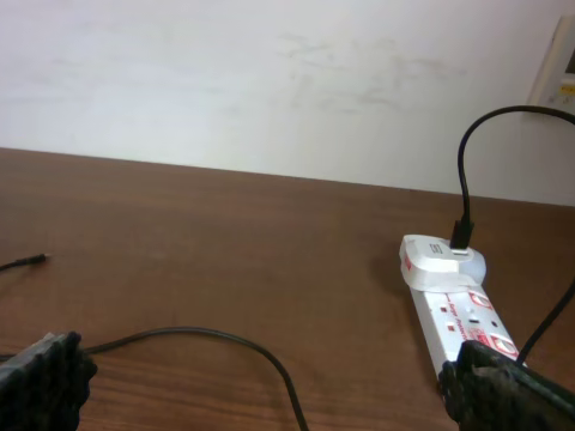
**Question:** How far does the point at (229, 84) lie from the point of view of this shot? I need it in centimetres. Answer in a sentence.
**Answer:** The camera is separated from the point at (229, 84) by 57.1 cm.

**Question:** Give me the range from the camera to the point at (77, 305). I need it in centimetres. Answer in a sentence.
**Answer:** The point at (77, 305) appears at a camera distance of 33.7 cm.

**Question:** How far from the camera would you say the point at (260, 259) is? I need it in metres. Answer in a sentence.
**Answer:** From the lens, the point at (260, 259) is about 0.428 m away.

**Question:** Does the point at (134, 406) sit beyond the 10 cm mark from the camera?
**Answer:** yep

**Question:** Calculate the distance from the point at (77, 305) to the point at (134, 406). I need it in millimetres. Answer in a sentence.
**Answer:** The distance separating the point at (77, 305) and the point at (134, 406) is roughly 123 mm.

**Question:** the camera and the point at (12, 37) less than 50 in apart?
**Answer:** yep

